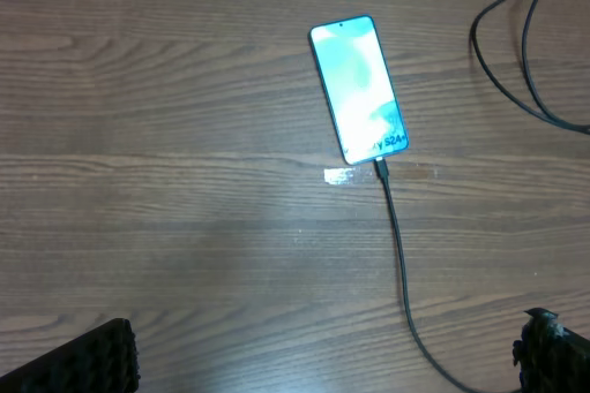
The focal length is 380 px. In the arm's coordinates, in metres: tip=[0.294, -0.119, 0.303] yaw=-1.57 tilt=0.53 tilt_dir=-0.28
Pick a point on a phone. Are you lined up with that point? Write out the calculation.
Phone: at (348, 52)
Where the gripper would land: (269, 252)
Gap right in the picture: about 0.082 m
Gap up in the picture: about 0.221 m
Picture right, in the arm's axes = (cos(yaw), sin(yaw)) = (cos(-1.57), sin(-1.57)) = (0.001, -1.000)
Picture up, in the arm's axes = (-sin(yaw), cos(yaw)) = (1.000, 0.001)
Move = gap right * picture right + gap up * picture up = 0.082 * (0.001, -1.000) + 0.221 * (1.000, 0.001) = (0.221, -0.082) m
Goal = tip + move = (0.294, -0.119) + (0.221, -0.082) = (0.515, -0.201) m
Length of the move = sqrt(0.221^2 + (-0.082)^2) = 0.236 m
Lined up (within 0.02 m)? 0.236 >= 0.02, so no
